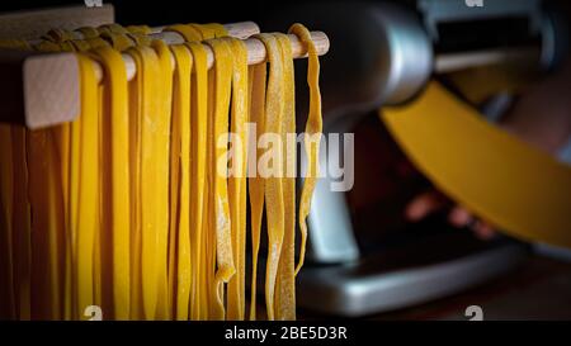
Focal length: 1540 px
Operator: How wide should I open the fingers to get around the yellow pasta strip seen at <287, 190>?
Robot: Looks like 0.007 meters.
Operator: For this image, determine the depth of the yellow pasta strip seen at <287, 190>.
Robot: The yellow pasta strip seen at <287, 190> sits about 0.882 meters away.
